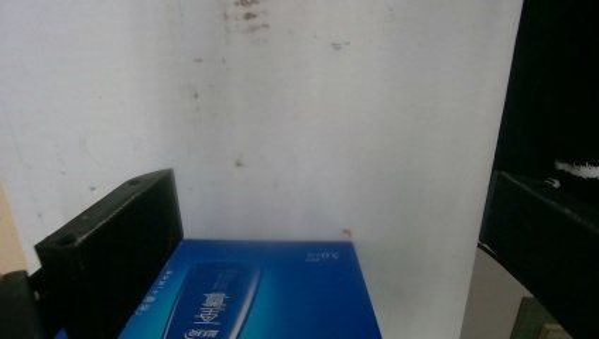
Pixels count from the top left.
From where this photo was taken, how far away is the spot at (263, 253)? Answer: 30.3 cm
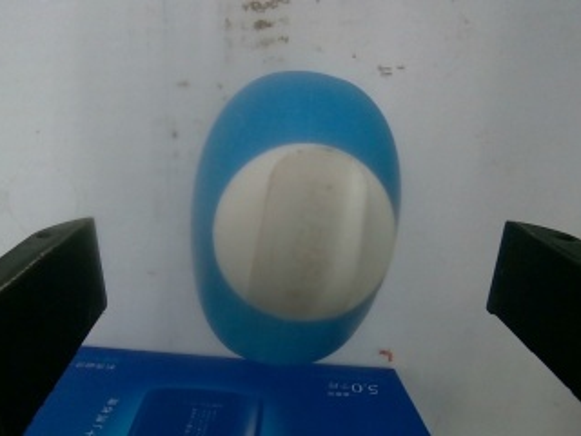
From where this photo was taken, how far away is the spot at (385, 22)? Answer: 24.1 cm
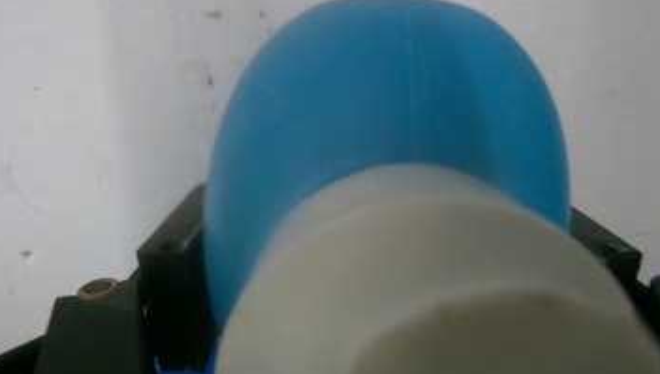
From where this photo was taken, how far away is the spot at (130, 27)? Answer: 19.8 cm
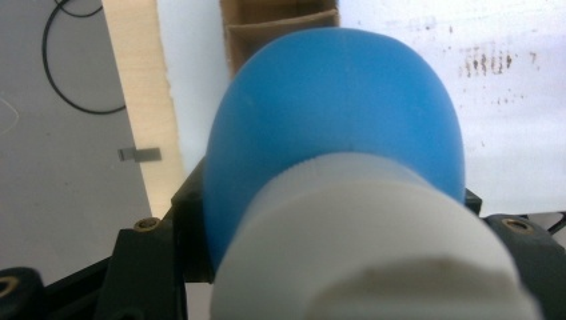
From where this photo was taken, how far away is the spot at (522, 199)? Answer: 44.7 cm
